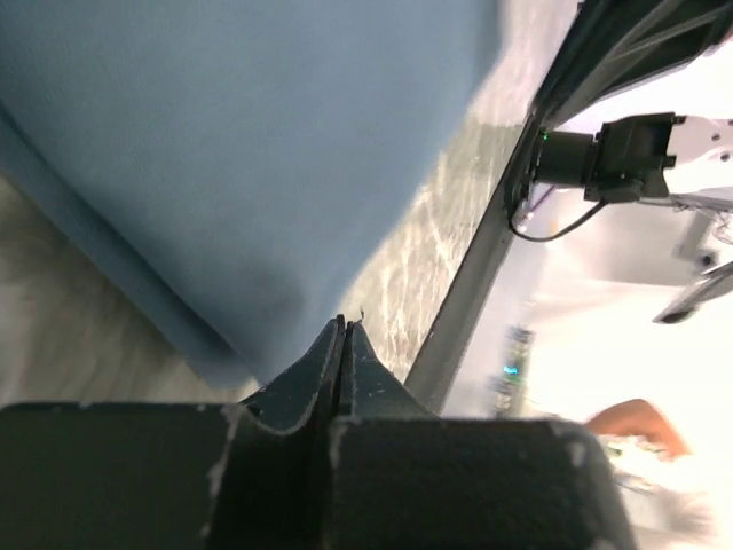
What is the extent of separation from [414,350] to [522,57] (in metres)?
0.291

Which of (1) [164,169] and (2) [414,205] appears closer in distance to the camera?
(1) [164,169]

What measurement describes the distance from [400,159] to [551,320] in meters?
1.257

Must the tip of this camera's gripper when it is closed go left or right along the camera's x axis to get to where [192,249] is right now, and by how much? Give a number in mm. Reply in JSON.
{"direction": "left", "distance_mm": 46}

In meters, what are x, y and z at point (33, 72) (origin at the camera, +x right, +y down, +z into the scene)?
(-0.066, -0.041, 0.088)

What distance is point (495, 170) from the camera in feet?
1.406

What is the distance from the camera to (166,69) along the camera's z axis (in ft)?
0.369

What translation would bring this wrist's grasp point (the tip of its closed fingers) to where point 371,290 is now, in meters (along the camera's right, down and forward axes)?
(0.010, -0.011, 0.103)

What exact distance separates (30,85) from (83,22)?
18 millimetres

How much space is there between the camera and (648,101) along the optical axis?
0.729m

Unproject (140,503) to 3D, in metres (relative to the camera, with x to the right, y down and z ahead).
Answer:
(-0.015, 0.015, 0.030)

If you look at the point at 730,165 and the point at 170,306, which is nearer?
the point at 170,306

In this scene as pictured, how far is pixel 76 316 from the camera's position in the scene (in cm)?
10.8

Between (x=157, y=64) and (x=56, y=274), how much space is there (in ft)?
0.184

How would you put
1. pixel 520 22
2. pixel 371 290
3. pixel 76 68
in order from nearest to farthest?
pixel 76 68 → pixel 371 290 → pixel 520 22

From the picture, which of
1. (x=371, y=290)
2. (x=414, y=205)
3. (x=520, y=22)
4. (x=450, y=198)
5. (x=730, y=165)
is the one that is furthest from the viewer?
(x=730, y=165)

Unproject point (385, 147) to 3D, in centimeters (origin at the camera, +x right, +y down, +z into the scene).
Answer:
(1.0, -6.5, 22.3)

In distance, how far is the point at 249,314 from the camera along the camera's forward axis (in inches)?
6.46

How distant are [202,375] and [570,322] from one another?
52.84 inches

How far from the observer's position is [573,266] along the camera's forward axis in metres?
1.182

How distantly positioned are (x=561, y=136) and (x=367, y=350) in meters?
0.486

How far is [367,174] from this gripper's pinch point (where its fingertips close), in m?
0.094

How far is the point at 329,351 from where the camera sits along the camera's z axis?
0.113 m

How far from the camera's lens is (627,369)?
44.26 inches

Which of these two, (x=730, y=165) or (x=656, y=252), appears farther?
(x=656, y=252)

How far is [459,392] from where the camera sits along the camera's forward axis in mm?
527

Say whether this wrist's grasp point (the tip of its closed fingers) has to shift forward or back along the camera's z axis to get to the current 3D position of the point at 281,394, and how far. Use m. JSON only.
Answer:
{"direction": "back", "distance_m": 0.064}
